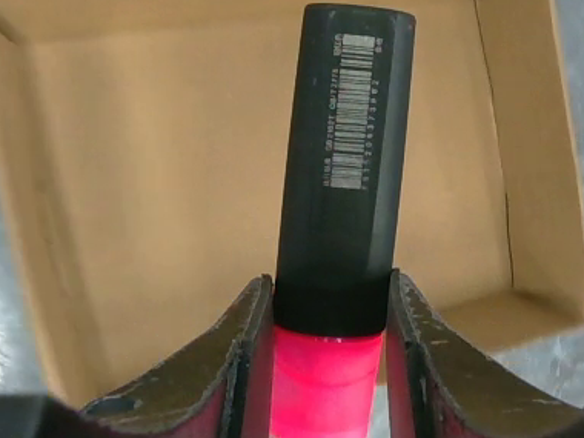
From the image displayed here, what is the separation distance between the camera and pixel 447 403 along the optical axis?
0.071 m

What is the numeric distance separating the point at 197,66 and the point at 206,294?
0.371 ft

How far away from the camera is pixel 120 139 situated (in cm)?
29.1

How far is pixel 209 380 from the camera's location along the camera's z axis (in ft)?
0.280

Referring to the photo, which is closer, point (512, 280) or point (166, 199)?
point (166, 199)

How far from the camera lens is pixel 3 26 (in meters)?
0.260

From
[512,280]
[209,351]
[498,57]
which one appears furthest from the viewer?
[512,280]

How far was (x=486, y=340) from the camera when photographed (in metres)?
0.309

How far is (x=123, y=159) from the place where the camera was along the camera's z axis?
0.292 m

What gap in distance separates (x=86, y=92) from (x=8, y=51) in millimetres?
37

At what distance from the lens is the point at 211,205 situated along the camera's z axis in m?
0.306

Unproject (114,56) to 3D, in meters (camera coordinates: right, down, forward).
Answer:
(-0.083, -0.076, 0.288)

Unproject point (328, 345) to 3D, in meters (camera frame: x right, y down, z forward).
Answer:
(0.008, 0.027, 0.131)

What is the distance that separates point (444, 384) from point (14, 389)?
25.9 cm

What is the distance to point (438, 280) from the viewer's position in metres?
0.347

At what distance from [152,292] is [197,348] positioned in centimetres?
20.7

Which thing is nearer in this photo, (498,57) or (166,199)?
(166,199)
